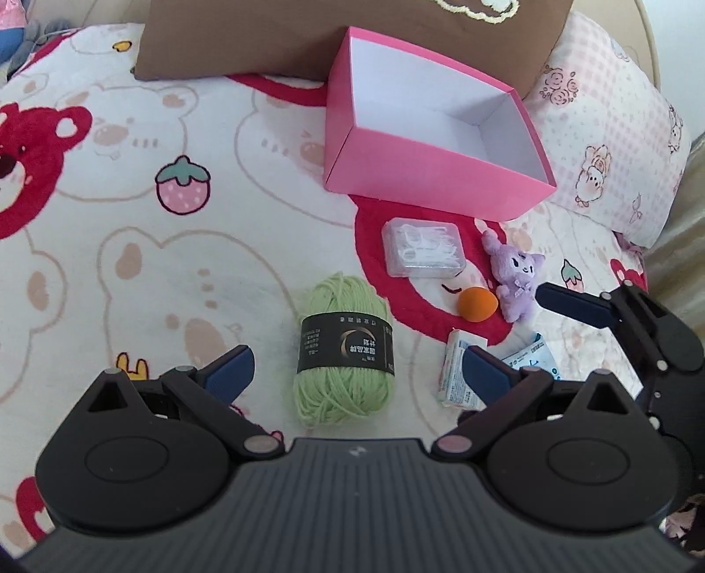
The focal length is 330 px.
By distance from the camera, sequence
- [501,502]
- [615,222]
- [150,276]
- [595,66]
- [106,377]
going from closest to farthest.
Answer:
[501,502] < [106,377] < [150,276] < [595,66] < [615,222]

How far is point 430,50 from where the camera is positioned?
0.383m

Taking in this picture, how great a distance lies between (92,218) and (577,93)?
71.8 cm

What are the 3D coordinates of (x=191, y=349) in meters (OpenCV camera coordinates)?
(-0.134, 0.063, 0.239)

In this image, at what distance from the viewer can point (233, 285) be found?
279 mm

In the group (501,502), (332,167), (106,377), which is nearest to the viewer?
(501,502)

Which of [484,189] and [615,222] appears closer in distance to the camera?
[484,189]

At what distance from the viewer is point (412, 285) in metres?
0.350

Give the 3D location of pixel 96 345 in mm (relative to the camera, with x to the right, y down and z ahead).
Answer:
(-215, 61, 205)

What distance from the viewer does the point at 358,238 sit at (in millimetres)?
351

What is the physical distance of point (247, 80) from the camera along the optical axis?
0.390 meters

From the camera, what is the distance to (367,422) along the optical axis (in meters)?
0.264

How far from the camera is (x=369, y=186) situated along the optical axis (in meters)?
0.363

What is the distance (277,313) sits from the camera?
284mm

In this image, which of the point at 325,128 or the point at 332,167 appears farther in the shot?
the point at 325,128

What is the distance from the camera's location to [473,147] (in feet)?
1.600

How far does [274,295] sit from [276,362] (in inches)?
2.39

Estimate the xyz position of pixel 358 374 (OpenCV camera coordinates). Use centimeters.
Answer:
(0.2, 7.0, 21.7)

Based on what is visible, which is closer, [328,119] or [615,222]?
[328,119]

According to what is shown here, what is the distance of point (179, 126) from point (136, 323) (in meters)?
0.238

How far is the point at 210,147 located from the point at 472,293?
0.334 meters

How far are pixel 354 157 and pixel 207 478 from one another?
0.314m

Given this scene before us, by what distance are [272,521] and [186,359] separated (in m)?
0.232
